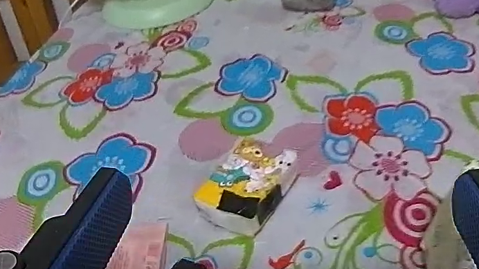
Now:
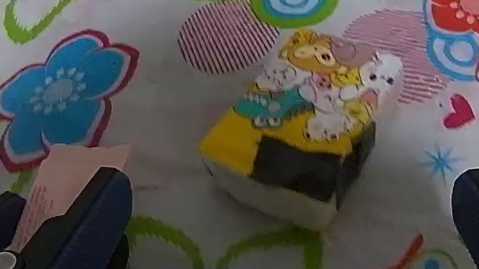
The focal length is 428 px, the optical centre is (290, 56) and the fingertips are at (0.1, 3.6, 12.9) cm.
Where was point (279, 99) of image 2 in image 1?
[232, 173]
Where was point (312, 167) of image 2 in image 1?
[246, 204]
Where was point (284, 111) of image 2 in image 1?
[234, 179]
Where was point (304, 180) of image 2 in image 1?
[242, 210]
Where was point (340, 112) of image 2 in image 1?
[262, 179]
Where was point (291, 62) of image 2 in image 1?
[239, 155]
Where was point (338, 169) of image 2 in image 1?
[258, 204]
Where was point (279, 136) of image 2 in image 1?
[231, 190]
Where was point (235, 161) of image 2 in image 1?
[210, 202]
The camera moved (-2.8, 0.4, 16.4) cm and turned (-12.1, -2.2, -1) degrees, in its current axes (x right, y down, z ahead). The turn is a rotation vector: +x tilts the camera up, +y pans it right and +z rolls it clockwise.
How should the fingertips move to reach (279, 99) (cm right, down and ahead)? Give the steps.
Same point in image 1: (232, 173)
Lens distortion: too large to triangulate
Depth by eye ≈ 15.6 cm
Right of the camera = (x − centre x) × depth / focal length = (279 − 290) × 15.6 / 428 = -0.4 cm
Down from the camera = (y − centre y) × depth / focal length = (99 − 56) × 15.6 / 428 = 1.6 cm
From the fingertips = (right, down, depth) − fingertips = (-0.4, 1.6, 15.6) − (0.1, 3.6, 12.9) = (-0.5, -2.0, 2.7) cm
Between the fingers? no
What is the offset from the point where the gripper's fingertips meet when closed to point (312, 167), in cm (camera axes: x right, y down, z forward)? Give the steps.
Same point in image 1: (246, 204)
Lens distortion: too large to triangulate
Depth by eye ≈ 13.6 cm
Right of the camera = (x − centre x) × depth / focal length = (312 − 290) × 13.6 / 428 = 0.7 cm
Down from the camera = (y − centre y) × depth / focal length = (167 − 56) × 13.6 / 428 = 3.5 cm
From the fingertips = (right, down, depth) − fingertips = (0.7, 3.5, 13.6) − (0.1, 3.6, 12.9) = (0.6, -0.1, 0.7) cm
Between the fingers? maybe
